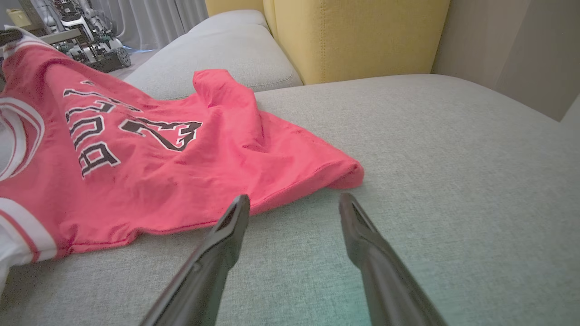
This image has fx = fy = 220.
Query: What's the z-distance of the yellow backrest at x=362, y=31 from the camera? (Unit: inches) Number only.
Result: 18.3
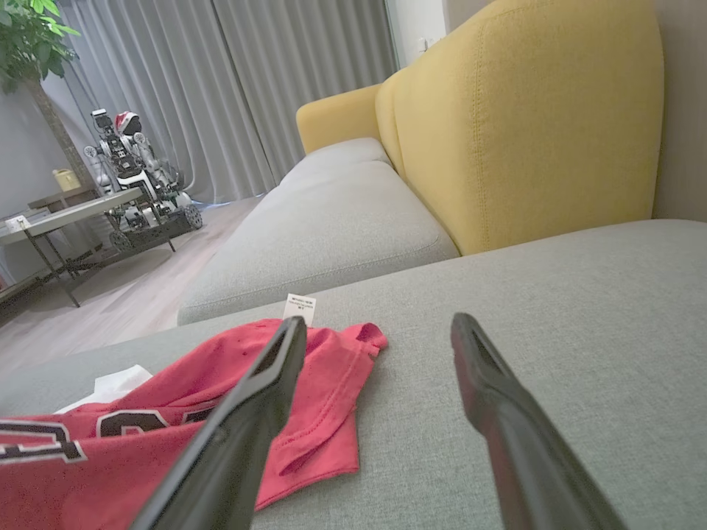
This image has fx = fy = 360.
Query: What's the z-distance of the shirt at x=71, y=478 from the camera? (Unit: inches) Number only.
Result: 8.6
